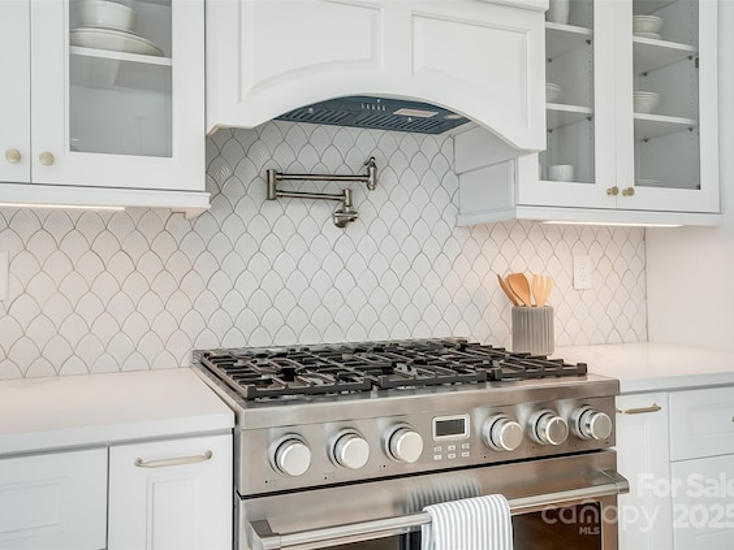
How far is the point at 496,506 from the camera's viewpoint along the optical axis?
1.41 m

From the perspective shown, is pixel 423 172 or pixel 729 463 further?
pixel 423 172

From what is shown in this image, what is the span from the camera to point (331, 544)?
1294 millimetres

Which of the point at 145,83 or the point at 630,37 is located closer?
the point at 145,83

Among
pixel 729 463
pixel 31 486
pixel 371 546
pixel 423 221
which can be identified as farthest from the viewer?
pixel 423 221

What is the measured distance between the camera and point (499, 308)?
2326mm

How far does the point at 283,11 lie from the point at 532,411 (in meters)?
1.16

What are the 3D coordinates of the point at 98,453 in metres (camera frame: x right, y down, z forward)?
(-0.52, 0.35, 1.22)

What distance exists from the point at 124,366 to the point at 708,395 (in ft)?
5.48

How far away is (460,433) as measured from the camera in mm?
1455

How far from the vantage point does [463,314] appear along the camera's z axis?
89.2 inches

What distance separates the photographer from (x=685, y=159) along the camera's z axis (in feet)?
7.31

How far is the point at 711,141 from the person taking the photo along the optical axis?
2241 mm

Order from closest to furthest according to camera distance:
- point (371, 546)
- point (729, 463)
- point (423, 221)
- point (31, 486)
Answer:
point (31, 486)
point (371, 546)
point (729, 463)
point (423, 221)

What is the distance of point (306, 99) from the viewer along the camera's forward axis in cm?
160

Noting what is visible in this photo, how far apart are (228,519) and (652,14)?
6.88 feet

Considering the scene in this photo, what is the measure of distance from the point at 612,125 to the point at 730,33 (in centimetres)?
61

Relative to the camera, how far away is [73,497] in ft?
3.97

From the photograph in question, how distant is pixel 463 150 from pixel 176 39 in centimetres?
104

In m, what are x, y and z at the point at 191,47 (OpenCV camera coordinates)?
(-0.43, -0.55, 1.54)

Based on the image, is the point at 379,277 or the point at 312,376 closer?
the point at 312,376

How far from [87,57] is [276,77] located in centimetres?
44

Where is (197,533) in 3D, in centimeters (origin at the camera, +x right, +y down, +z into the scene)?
(-35, 53, 130)
